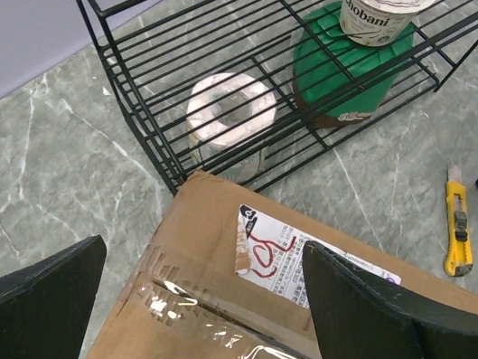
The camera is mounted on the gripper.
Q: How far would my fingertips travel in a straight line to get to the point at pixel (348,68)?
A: The point at pixel (348,68) is 33.0 cm away.
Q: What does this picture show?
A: Two dark gripper fingers are over a taped cardboard box beside a black wire rack with containers on and under it, on a grey marbled surface with a yellow cutter to the right.
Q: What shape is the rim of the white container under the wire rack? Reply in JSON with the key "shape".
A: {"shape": "round"}
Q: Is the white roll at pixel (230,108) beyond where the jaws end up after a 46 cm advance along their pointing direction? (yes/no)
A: no
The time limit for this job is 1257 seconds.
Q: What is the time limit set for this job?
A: 1257 seconds
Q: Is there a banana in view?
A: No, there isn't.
